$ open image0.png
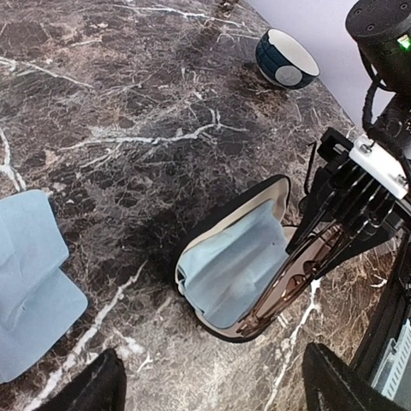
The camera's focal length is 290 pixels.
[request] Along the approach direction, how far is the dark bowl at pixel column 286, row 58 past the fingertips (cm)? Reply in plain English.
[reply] Close to 38.4 centimeters.
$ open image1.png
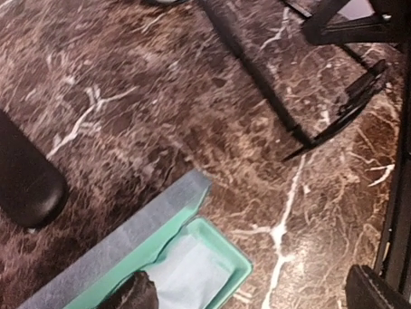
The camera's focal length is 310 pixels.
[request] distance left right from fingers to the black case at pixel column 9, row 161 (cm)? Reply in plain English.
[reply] That's 19.8 centimeters to the left.
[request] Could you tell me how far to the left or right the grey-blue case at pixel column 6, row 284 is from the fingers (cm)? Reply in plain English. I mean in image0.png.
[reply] It's 13.6 centimeters to the left.
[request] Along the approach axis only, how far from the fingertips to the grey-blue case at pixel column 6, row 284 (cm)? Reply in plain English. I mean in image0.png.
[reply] The grey-blue case at pixel column 6, row 284 is 6.0 centimeters ahead.
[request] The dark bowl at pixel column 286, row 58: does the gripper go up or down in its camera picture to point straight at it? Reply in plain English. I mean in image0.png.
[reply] Up, in the camera frame.
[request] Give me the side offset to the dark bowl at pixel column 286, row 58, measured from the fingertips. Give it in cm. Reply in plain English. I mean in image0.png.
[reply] Probably 11.1 centimeters to the right.
